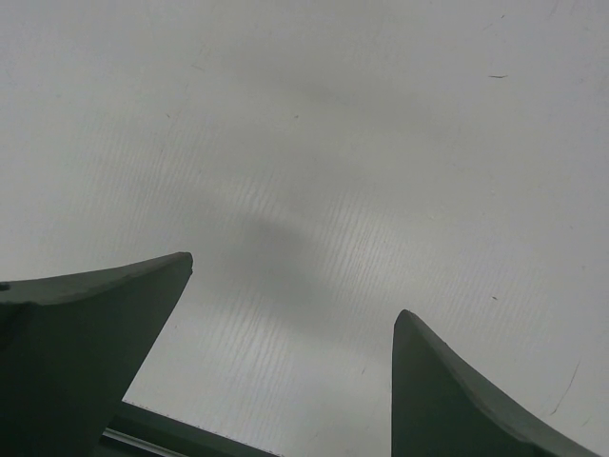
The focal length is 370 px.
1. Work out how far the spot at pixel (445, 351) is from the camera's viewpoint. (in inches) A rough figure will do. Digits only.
4
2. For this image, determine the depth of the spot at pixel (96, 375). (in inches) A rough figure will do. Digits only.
4
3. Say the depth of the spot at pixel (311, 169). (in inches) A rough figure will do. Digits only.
11
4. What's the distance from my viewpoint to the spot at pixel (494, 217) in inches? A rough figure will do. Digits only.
11
